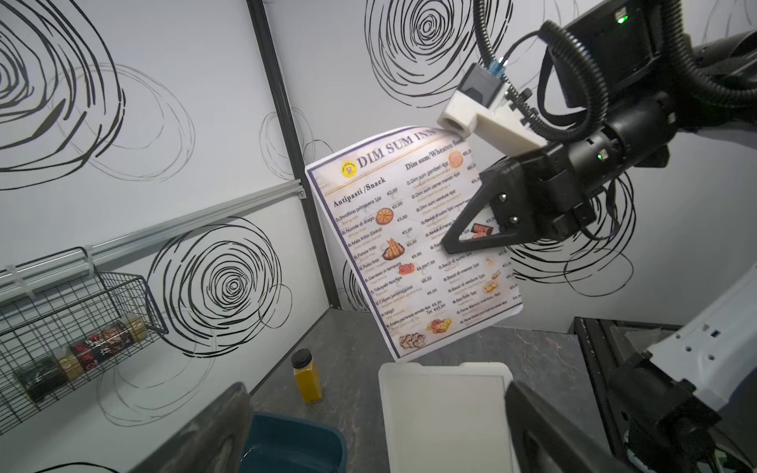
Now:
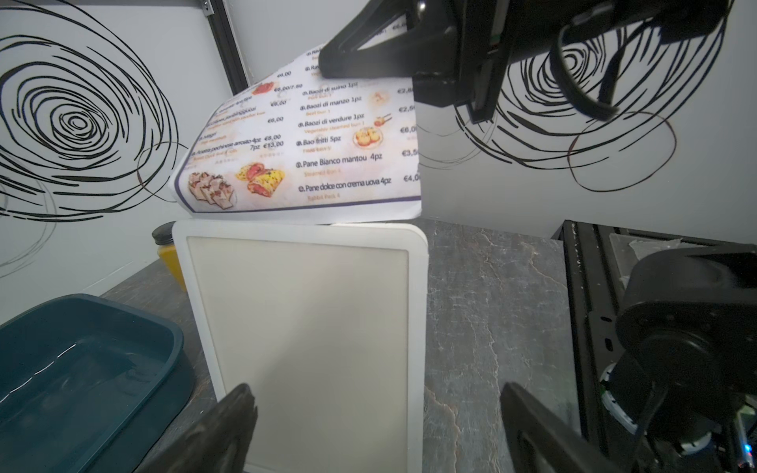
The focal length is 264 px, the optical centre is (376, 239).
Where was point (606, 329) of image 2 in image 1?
[621, 404]
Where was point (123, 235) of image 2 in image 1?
[247, 360]
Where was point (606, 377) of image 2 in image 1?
[626, 440]
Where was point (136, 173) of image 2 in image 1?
[258, 311]
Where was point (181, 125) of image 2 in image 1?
[283, 271]
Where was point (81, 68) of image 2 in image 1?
[239, 251]
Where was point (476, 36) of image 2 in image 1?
moved
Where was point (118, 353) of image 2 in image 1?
[280, 457]
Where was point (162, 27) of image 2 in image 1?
[278, 213]
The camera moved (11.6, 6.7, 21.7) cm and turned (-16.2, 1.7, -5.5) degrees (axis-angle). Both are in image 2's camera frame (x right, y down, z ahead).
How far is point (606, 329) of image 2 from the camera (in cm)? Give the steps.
Match in image 1: (621, 404)
Lens distortion: small, but non-square pixels can throw off triangulation
Depth ≈ 30.4 cm
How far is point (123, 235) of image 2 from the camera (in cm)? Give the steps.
Match in image 1: (247, 360)
Lens distortion: small, but non-square pixels can throw off triangulation
Depth ≈ 51.0 cm
